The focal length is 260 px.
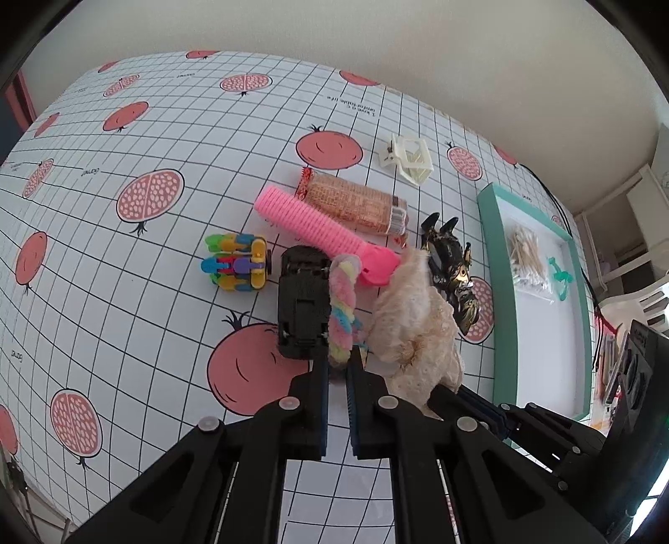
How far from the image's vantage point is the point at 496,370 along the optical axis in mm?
206

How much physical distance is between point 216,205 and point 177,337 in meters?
0.112

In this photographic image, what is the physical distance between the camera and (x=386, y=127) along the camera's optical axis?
279 millimetres

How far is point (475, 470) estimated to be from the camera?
45mm

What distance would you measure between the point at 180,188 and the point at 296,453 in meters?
0.225

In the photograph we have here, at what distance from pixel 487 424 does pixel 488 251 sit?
201 mm

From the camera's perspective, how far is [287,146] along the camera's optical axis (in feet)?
0.752

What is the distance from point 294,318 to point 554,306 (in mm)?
348

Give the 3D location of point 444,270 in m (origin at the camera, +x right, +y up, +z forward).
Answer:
(0.094, 0.015, 0.202)

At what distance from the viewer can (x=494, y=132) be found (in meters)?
0.387

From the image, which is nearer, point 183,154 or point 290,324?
point 290,324

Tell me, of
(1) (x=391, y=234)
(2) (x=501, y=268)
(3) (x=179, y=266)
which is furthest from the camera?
(2) (x=501, y=268)

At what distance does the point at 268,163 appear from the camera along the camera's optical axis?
0.217 meters

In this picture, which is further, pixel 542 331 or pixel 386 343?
pixel 542 331

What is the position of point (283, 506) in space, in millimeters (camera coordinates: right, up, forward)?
(-36, -159, 135)

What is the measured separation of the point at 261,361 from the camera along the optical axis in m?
0.166

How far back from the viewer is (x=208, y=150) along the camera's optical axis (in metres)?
0.208

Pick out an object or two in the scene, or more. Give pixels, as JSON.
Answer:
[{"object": "hair tie", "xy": [343, 312]}]
